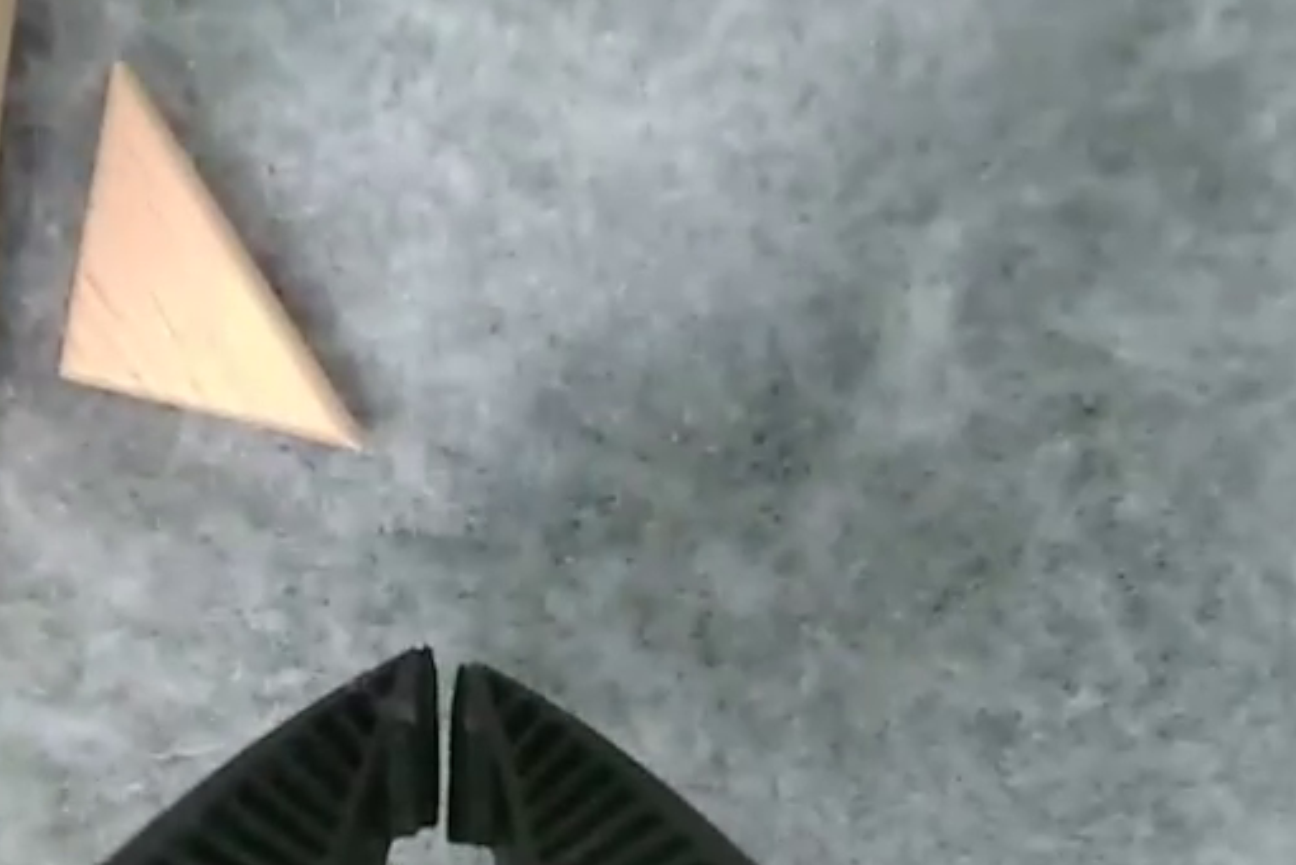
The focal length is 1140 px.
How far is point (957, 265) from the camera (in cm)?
13.3
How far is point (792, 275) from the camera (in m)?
0.134
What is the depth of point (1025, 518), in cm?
13.8
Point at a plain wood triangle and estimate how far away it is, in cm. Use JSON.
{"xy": [188, 290], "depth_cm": 12.7}
